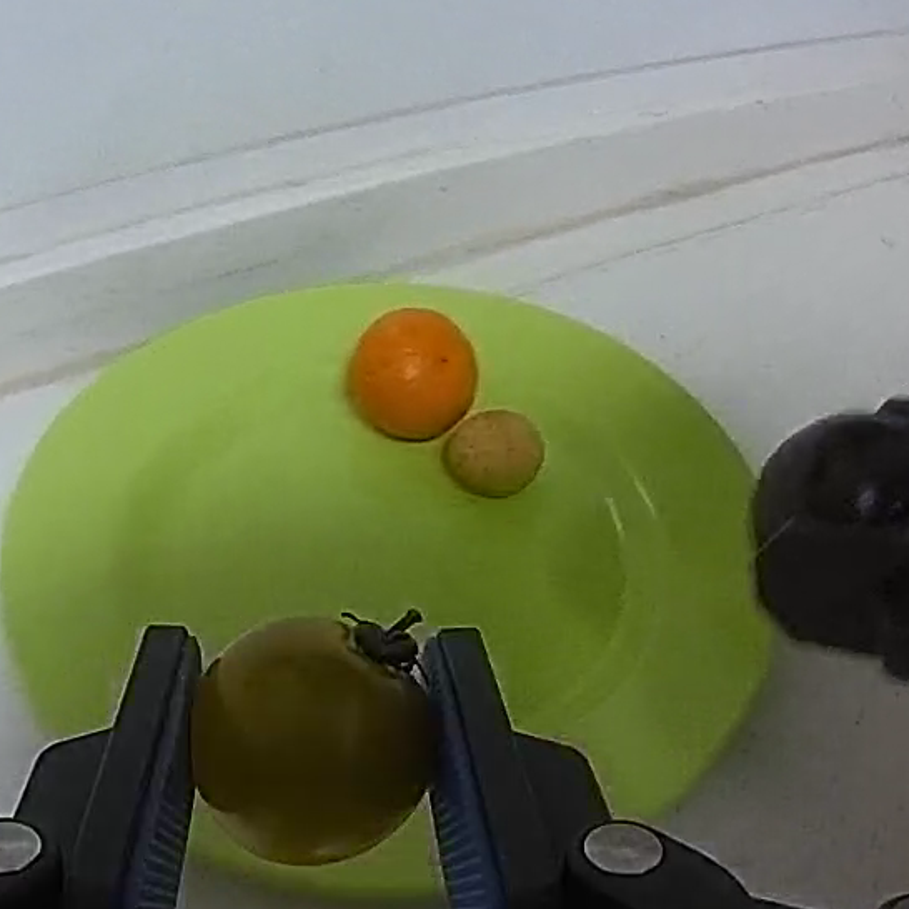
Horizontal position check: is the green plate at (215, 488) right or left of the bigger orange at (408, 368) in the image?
Left.
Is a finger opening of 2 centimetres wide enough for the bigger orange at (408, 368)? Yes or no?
No.
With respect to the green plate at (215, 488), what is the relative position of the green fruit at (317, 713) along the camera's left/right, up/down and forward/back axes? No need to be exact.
3 centimetres to the right, 0 centimetres down and 20 centimetres back.
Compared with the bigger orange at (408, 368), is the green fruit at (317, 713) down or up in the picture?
Down.
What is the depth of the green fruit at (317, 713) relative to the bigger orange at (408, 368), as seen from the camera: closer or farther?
Closer.
